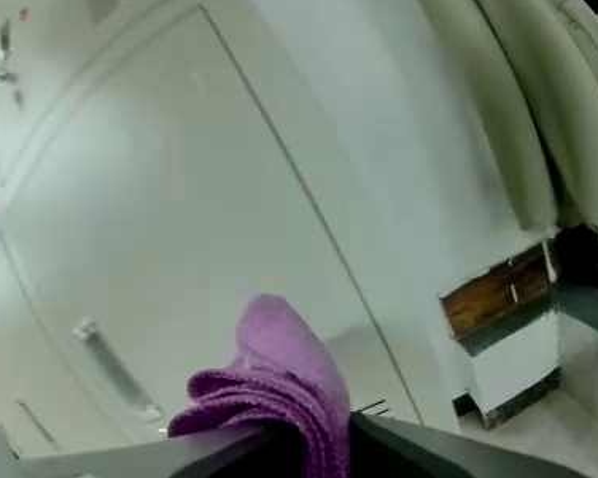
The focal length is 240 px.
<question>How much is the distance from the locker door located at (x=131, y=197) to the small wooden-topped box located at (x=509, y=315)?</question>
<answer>~826 mm</answer>
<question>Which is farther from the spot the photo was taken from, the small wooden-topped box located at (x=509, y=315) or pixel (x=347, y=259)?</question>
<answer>the small wooden-topped box located at (x=509, y=315)</answer>
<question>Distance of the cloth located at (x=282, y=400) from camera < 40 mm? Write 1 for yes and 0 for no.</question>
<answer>0</answer>
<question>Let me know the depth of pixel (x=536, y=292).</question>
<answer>~507 mm</answer>
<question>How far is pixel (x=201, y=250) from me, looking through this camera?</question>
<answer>~157 mm</answer>
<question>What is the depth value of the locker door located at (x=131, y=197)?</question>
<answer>~158 mm</answer>
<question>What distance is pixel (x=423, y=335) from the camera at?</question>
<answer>~147 mm</answer>
